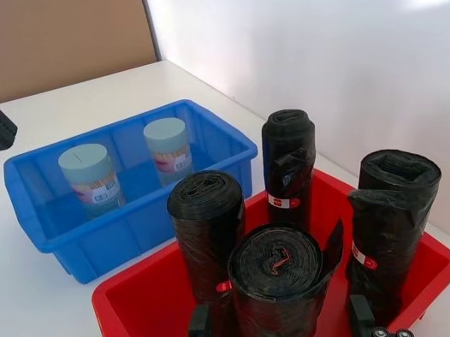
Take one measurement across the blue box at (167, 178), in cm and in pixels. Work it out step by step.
Real span ~ 23.8 cm
Opposite edges: (23, 228), (256, 149)
Apparent span = sqrt((256 - 23)**2 + (228 - 149)**2) = 246 px
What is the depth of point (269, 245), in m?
0.16
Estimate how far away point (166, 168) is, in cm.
41.2
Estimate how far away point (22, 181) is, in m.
0.36
